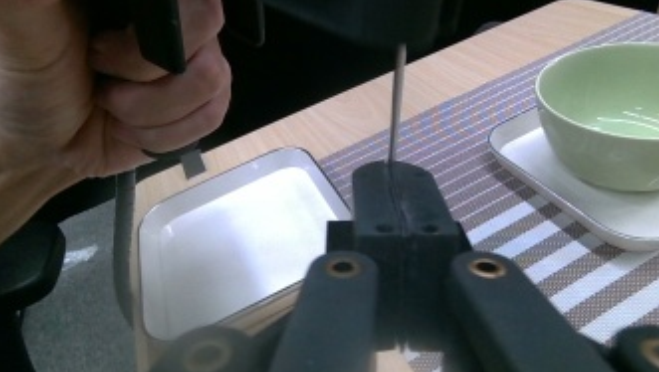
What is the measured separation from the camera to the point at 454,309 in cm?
7.0

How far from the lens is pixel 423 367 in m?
0.23

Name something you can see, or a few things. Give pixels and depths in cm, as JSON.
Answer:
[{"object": "green bowl", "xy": [648, 112], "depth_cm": 30.6}, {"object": "metal tray", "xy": [235, 239], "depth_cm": 34.3}]

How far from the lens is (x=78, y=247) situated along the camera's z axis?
4.760ft

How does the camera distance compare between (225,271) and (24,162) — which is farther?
(225,271)

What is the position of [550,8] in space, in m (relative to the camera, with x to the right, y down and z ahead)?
(0.286, -0.229, 0.535)

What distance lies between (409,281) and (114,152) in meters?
0.15

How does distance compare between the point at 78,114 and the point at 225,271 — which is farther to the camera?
the point at 225,271

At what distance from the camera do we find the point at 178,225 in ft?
1.22

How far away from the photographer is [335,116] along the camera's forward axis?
18.04 inches

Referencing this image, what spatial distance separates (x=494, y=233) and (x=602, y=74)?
0.502 feet

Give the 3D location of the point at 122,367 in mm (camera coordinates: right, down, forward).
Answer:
(-488, 428, 1058)

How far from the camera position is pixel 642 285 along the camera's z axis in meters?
0.24

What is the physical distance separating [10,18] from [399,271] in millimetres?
128

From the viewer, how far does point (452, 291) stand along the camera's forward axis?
70 mm

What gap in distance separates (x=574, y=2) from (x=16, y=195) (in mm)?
615

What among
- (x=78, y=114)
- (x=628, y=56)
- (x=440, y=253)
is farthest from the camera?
(x=628, y=56)

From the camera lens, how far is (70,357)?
1121 mm
